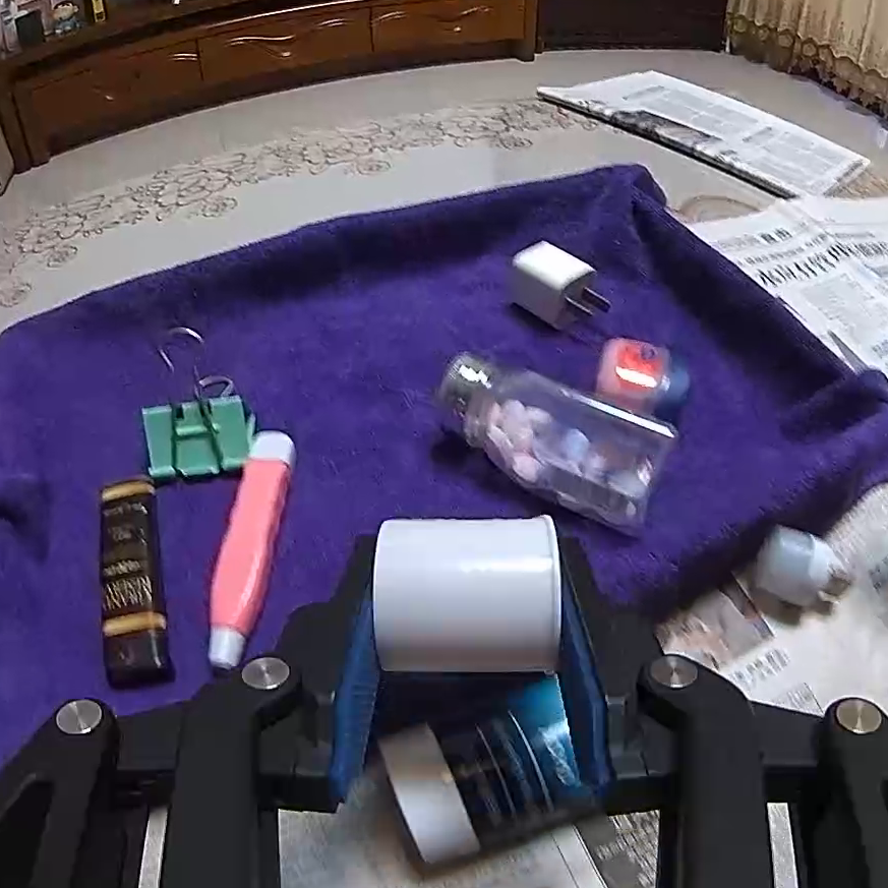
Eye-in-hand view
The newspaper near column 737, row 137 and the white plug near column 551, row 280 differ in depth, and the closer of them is the white plug.
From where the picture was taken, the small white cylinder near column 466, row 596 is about 10 centimetres away.
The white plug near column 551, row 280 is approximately 3 centimetres in width.
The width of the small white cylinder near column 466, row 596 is 3 centimetres.
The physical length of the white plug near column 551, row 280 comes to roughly 5 centimetres.
